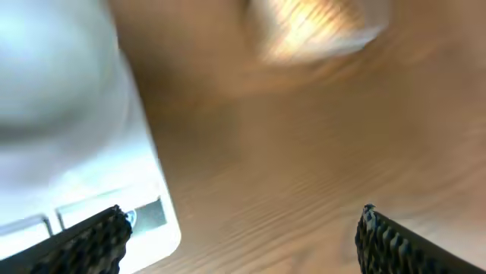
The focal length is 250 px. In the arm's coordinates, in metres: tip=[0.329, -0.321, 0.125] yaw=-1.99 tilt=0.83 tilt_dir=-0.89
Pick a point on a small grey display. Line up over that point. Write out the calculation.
Small grey display: pixel (144, 217)
Where the gripper would land: (178, 213)
Gap right in the image: about -0.026 m
Gap up in the image: about -0.003 m
Image right, in the arm's axes = (cos(yaw), sin(yaw)) = (cos(-1.99), sin(-1.99)) = (-0.407, -0.913)
Image up, in the arm's axes = (-sin(yaw), cos(yaw)) = (0.913, -0.407)
Move = gap right * image right + gap up * image up = -0.026 * (-0.407, -0.913) + (-0.003) * (0.913, -0.407) = (0.008, 0.025) m
Target = tip + move = (0.329, -0.321) + (0.008, 0.025) = (0.337, -0.296) m
Length of the move = sqrt(0.008^2 + 0.025^2) = 0.026 m
Lined up to begin with (within 0.02 m)? 0.026 >= 0.02, so no
